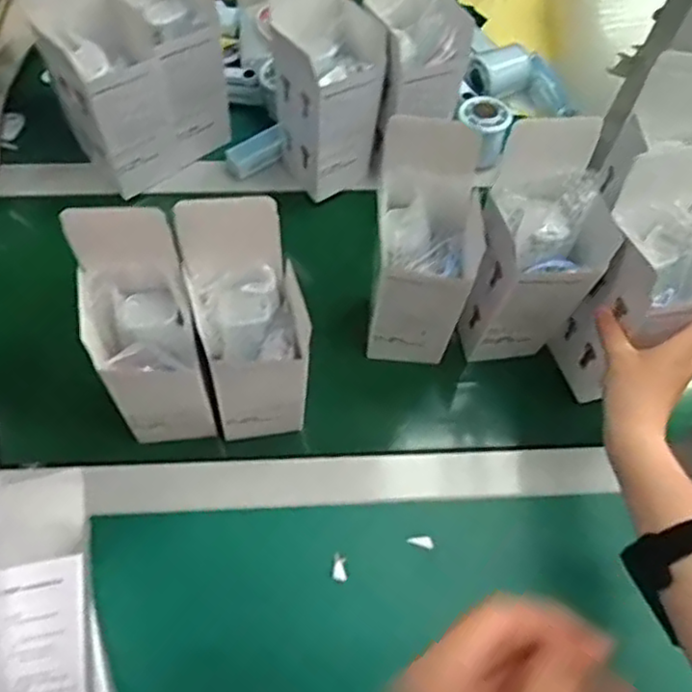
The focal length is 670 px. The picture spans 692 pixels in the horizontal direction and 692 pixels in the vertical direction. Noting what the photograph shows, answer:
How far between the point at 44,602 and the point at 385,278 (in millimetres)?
326

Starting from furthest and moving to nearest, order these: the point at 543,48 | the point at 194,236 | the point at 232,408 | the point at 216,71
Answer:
the point at 543,48, the point at 216,71, the point at 232,408, the point at 194,236

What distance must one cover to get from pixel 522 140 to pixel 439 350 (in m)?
0.206

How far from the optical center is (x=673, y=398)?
20.04 inches

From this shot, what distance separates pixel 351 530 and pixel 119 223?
317 mm

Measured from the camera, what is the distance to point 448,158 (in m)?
0.495

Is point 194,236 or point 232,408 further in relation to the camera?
point 232,408

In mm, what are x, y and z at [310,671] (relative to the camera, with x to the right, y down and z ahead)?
(-28, 256, 547)

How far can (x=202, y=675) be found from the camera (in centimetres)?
53.5

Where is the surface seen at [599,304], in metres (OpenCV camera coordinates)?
(0.215, -0.036, 0.574)

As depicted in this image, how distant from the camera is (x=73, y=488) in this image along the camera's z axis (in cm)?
51.3

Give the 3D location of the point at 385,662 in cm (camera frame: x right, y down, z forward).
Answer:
(3.0, 25.0, 55.0)

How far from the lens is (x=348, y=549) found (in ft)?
1.892

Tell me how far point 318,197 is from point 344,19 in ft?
0.618

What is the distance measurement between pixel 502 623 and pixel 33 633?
28.8cm

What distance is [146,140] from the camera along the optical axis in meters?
0.669

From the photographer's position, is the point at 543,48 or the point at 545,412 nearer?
the point at 545,412

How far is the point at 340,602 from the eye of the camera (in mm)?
564

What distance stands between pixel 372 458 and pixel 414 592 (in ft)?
0.399

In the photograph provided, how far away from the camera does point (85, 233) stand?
17.43 inches

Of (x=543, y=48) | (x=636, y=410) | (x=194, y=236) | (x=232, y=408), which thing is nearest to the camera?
(x=194, y=236)

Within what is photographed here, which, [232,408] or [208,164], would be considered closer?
[232,408]

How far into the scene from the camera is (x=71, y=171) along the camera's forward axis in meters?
0.736
